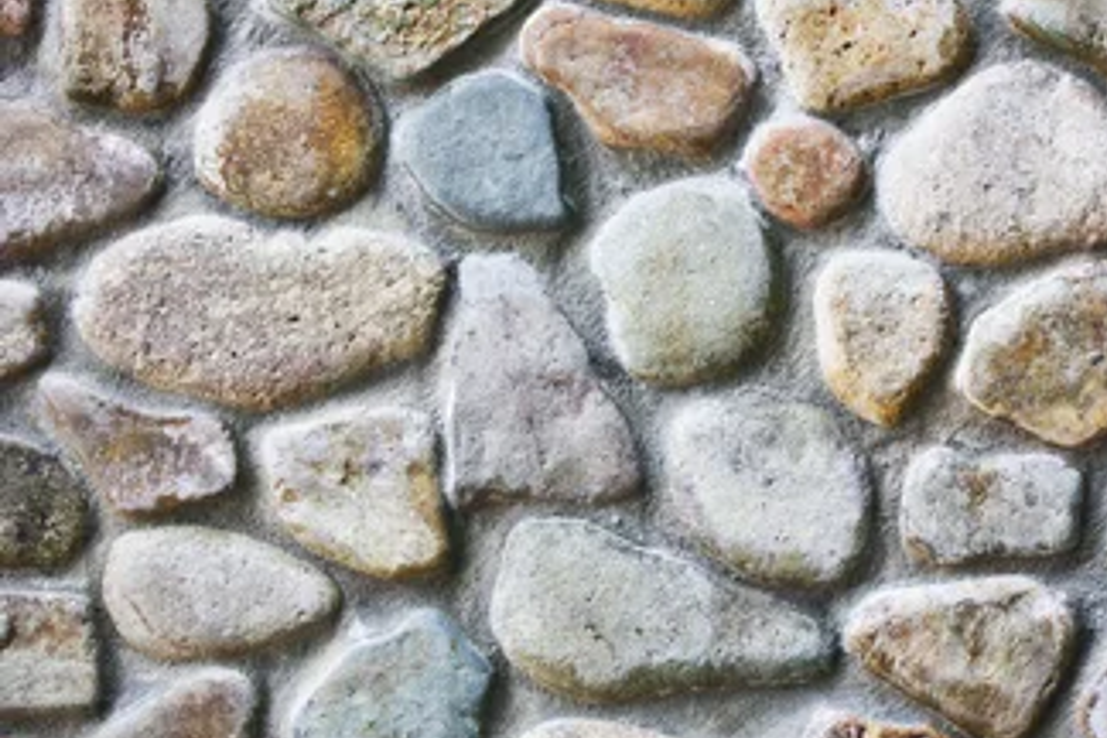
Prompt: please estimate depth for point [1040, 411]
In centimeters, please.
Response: 218.2

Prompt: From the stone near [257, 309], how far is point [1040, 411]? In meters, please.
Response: 0.578

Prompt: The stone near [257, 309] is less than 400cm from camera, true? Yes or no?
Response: Yes

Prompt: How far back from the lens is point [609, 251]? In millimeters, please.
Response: 2200

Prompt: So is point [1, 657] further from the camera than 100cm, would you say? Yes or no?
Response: Yes

